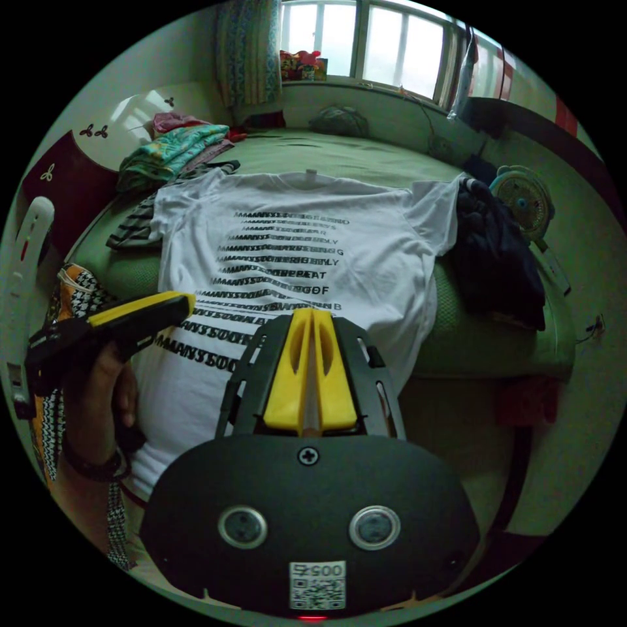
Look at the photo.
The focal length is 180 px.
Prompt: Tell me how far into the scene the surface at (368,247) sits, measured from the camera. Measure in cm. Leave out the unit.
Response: 33.8

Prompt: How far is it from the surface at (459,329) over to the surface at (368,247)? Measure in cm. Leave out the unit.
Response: 23.5

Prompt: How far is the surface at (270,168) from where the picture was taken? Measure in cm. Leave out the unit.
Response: 51.2

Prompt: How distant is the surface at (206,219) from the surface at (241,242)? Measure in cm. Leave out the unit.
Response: 14.7

